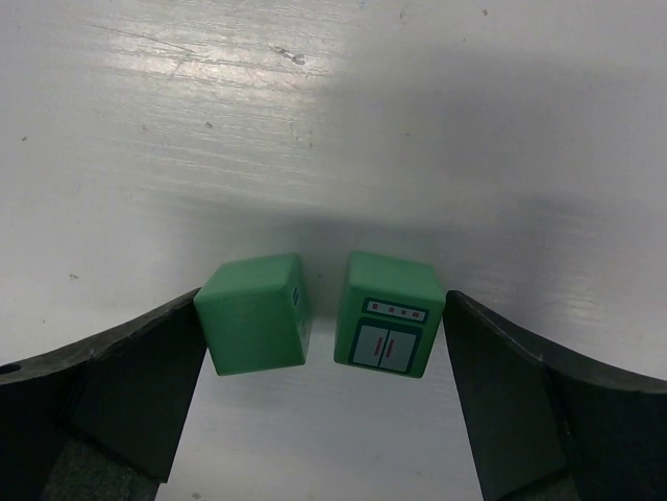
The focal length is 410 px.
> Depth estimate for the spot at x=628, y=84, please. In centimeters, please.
12.9
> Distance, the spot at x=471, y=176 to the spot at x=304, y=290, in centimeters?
7.1
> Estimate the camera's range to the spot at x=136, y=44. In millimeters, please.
128
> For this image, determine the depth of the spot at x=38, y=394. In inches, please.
2.6
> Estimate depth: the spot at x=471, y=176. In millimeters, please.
139
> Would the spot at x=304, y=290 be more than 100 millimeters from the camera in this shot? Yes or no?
yes
